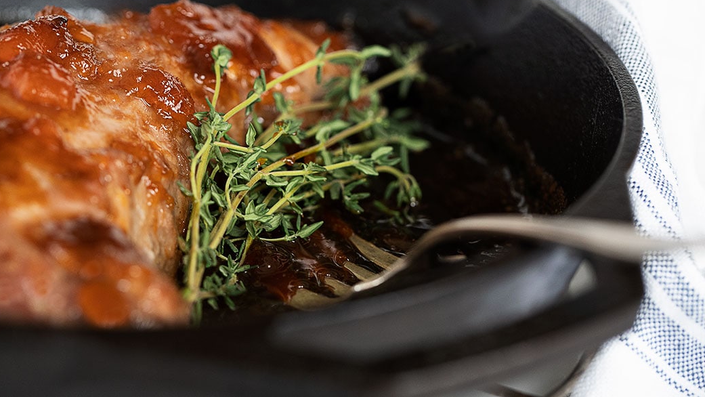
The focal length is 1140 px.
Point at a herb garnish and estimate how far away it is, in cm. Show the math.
Position in the image: (283, 176)
Edge pixels: (185, 252), (420, 54)
Span in the image = sqrt((420 - 185)^2 + (252 - 54)^2) = 307 px
Physical span ≈ 8.0 cm
Distance from the camera = focal length * physical span / span in the image = 1140 * 8.0 / 307 = 29.7 cm
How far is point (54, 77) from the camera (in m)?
0.26
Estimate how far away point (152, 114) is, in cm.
28.0
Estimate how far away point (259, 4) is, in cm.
41.2
